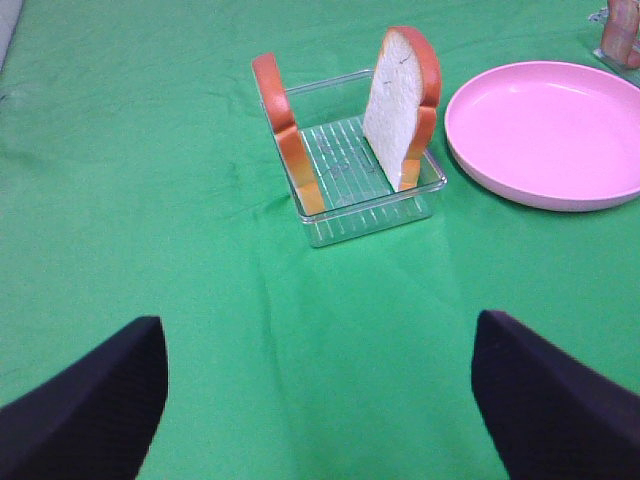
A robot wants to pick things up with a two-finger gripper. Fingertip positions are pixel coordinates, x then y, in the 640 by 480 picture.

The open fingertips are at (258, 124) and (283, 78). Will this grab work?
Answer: No

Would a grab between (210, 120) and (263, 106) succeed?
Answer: No

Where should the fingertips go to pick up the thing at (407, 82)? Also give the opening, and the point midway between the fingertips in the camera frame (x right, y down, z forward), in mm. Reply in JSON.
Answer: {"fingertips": [[250, 122], [301, 106]], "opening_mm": 45, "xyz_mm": [-35, -87, 411]}

